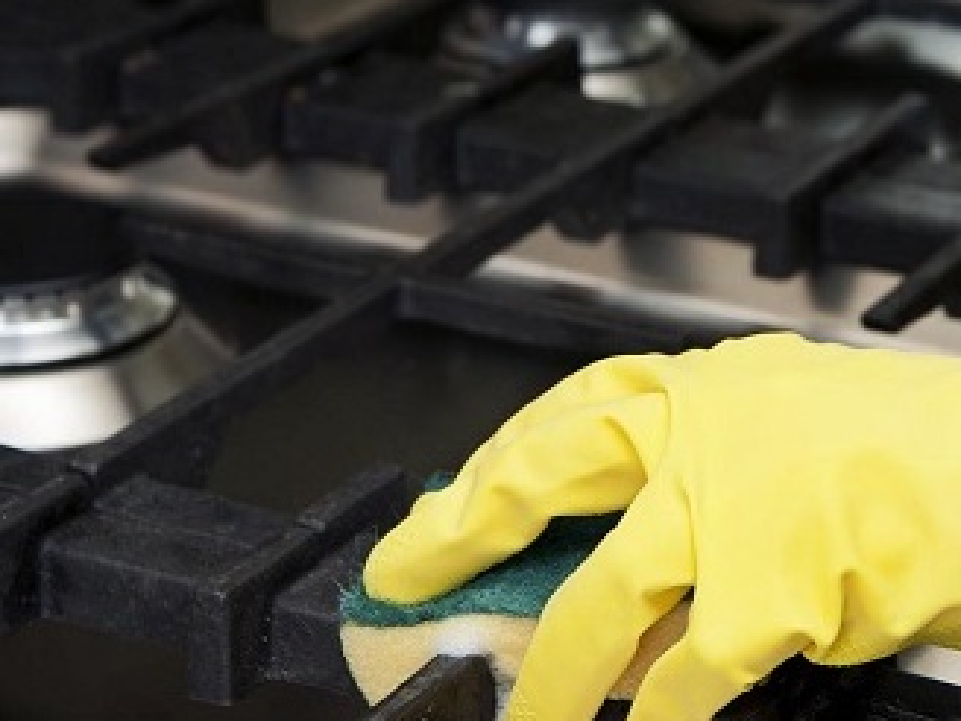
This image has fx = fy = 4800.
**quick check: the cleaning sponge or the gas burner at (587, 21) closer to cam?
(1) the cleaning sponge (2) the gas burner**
(1) the cleaning sponge

